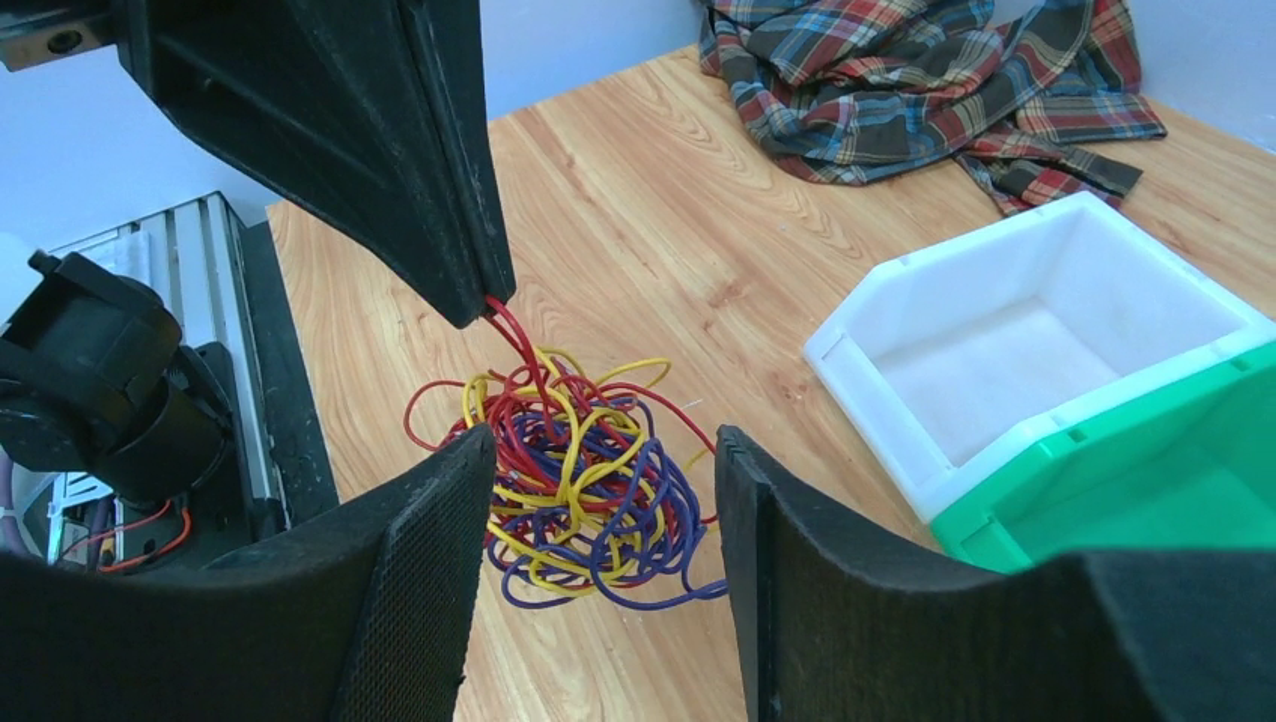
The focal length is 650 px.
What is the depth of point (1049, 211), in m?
0.364
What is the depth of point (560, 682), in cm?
31.3
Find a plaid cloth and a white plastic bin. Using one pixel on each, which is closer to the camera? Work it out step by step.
Plaid cloth: at (879, 86), depth ≈ 53.9 cm
White plastic bin: at (1025, 324), depth ≈ 41.0 cm
Compare the depths: 41.0 < 53.9
Closer to the camera: white plastic bin
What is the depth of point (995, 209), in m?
0.480
